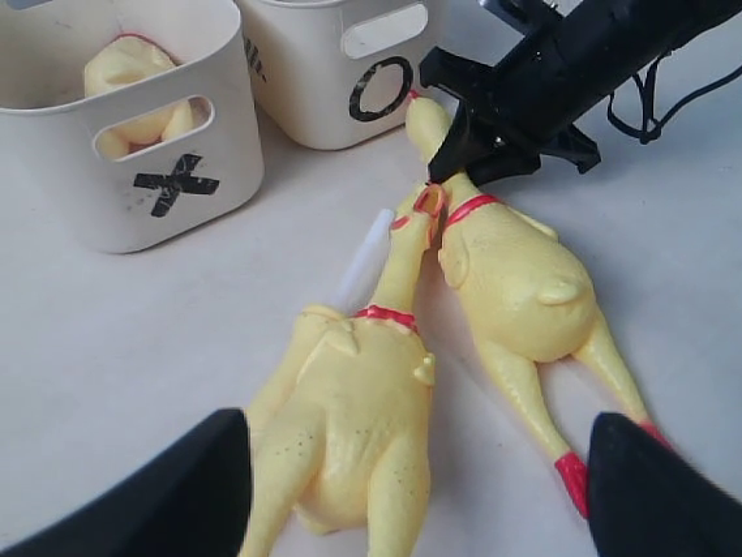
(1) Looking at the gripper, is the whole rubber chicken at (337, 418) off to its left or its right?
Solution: left
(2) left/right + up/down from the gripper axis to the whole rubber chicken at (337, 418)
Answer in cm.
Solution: left 4.3 / down 11.0
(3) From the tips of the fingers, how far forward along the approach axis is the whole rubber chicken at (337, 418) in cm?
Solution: 18.7
